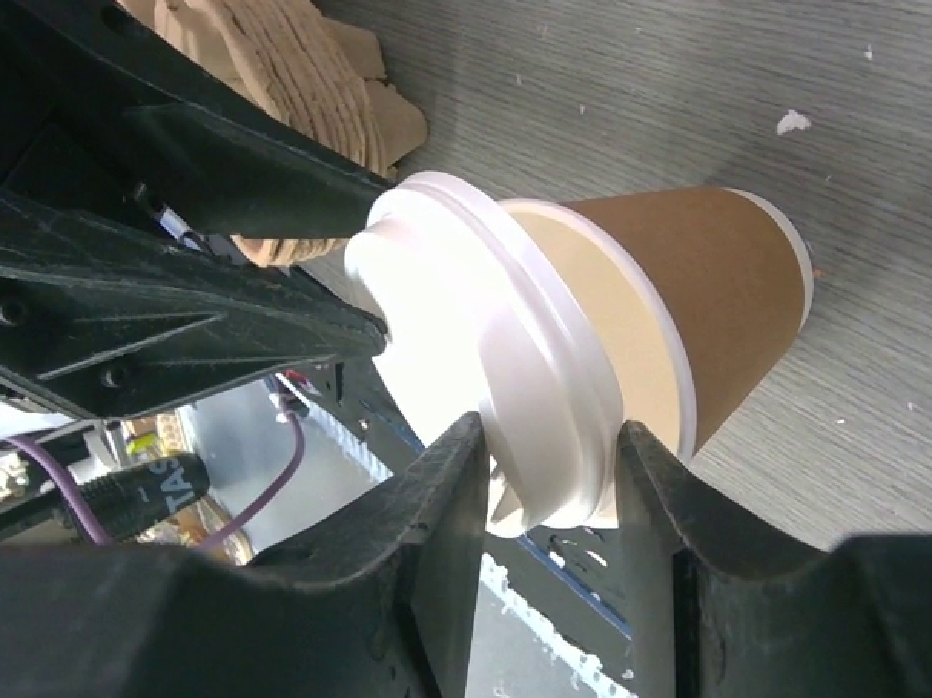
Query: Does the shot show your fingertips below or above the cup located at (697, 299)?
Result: below
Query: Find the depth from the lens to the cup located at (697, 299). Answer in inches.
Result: 6.0 inches
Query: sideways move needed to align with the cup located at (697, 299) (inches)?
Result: 1.3 inches to the right
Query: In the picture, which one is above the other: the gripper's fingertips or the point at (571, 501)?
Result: the gripper's fingertips
